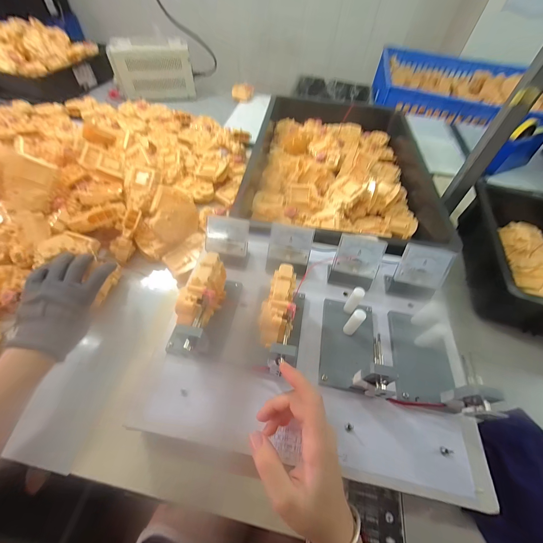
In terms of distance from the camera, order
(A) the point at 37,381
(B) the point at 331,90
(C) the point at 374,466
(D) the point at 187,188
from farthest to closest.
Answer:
1. (B) the point at 331,90
2. (D) the point at 187,188
3. (A) the point at 37,381
4. (C) the point at 374,466

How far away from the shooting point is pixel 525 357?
411mm

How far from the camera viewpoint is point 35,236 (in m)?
0.364

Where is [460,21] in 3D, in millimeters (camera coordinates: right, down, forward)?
(1269, -1679, 1609)

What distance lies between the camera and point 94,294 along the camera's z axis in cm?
34.5

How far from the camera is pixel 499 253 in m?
0.402

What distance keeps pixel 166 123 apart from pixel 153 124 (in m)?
0.038

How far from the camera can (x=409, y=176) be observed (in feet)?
2.125

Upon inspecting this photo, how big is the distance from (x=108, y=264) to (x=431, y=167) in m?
0.873

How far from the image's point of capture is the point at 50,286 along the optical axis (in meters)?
0.315

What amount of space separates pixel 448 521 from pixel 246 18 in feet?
8.689

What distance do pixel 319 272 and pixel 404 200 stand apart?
34.8cm

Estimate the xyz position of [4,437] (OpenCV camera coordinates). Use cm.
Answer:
(-30.0, 18.6, 27.0)

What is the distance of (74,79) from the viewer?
0.863 m

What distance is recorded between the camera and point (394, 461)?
0.258 meters

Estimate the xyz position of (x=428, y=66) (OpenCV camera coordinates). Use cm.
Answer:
(82.0, -106.9, 125.3)

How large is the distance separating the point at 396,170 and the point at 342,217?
308mm

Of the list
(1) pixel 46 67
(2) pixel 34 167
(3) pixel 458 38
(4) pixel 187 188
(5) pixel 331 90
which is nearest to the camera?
(2) pixel 34 167

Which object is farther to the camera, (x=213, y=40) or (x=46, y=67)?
(x=213, y=40)

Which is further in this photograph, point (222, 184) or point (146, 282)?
point (222, 184)

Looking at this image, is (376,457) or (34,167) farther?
(34,167)

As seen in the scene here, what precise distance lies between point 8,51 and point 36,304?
3.362 feet

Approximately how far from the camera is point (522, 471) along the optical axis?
0.928 feet
